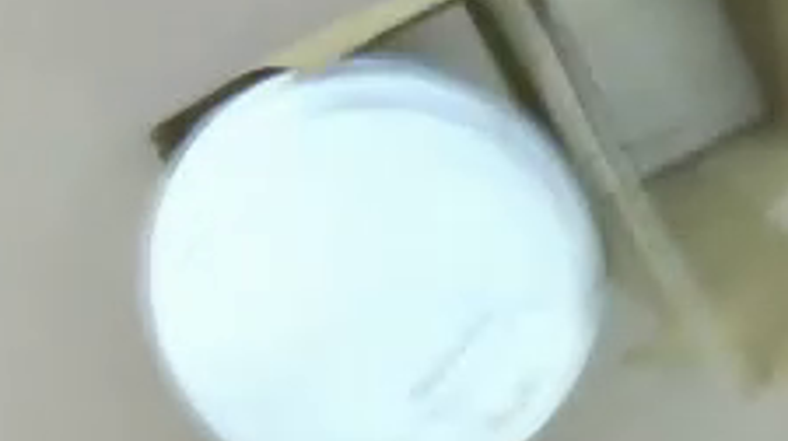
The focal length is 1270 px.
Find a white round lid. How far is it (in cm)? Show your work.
Position in the image: (372, 260)
Edges: (145, 278), (600, 278)
Size in the image = 600 − 145 = 455 px
Actual size ≈ 9.3 cm
Depth = focal length × actual size / size in the image = 1270 × 9.3 / 455 = 26.0 cm
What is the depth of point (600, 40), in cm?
42.1
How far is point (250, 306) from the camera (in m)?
0.252
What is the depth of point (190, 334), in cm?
25.3
